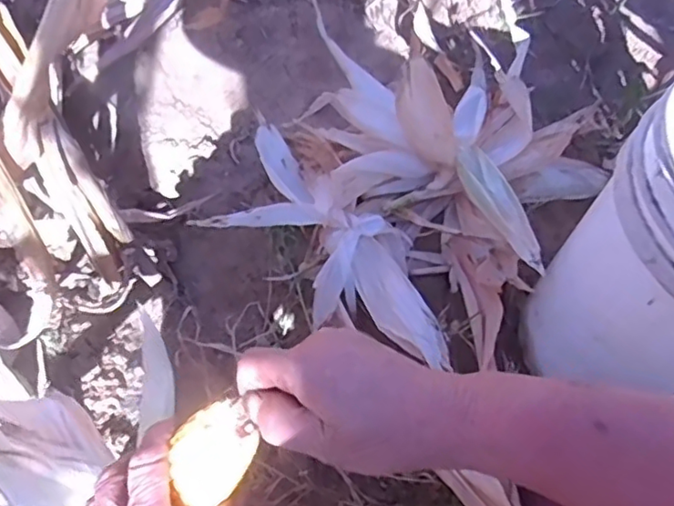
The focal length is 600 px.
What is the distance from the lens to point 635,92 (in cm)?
103.7

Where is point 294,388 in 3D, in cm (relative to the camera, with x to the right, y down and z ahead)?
(-2.2, 7.0, 31.3)

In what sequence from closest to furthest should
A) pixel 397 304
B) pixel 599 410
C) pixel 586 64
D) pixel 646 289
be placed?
pixel 599 410, pixel 646 289, pixel 397 304, pixel 586 64

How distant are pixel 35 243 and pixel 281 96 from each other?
56.2cm

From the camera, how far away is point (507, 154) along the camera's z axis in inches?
34.66

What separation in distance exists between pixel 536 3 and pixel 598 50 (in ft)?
0.519

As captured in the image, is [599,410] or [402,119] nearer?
[599,410]

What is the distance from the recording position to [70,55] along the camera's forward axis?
1061mm

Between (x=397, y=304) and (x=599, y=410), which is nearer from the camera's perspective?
(x=599, y=410)

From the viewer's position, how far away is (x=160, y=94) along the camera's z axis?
42.06 inches

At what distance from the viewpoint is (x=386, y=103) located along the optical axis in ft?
2.671

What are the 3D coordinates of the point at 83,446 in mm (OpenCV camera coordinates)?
(-189, 143, 446)

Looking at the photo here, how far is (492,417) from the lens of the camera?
30.0cm

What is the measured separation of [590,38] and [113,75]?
2.960ft

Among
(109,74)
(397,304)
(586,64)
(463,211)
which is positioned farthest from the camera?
(586,64)

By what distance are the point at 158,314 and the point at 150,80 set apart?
0.442 m

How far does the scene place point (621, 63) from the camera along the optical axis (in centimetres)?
115.8

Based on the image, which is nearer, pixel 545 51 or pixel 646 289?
pixel 646 289

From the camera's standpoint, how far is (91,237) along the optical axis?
700mm

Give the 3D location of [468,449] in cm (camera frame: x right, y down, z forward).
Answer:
(6.4, 9.6, 29.6)

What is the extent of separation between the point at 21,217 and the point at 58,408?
21.6 centimetres

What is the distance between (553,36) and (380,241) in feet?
2.114

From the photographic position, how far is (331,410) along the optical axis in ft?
0.999
